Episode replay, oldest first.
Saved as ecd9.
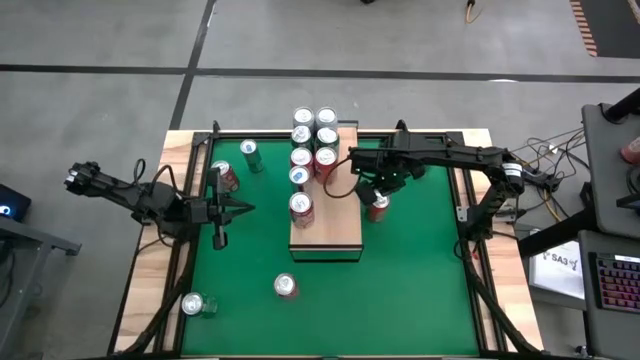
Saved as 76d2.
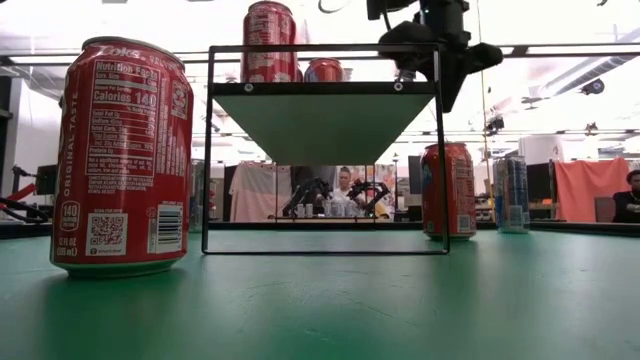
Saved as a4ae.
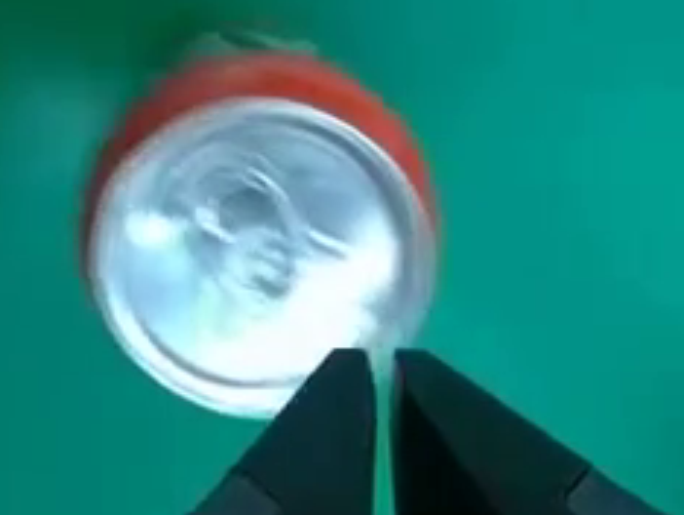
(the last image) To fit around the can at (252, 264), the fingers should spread 0.061 m.
